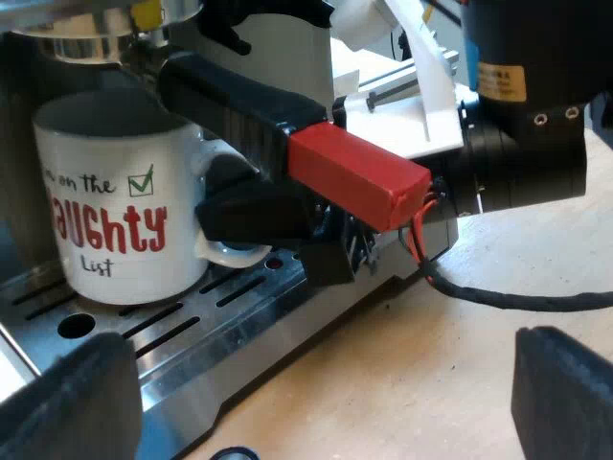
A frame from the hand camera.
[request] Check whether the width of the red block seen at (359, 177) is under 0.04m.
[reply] yes
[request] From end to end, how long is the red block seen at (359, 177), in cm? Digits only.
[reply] 5
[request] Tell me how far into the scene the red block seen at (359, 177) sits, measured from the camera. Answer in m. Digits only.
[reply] 0.18
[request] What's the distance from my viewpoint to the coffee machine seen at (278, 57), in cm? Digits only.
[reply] 39
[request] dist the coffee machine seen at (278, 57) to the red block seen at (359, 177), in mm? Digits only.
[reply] 241
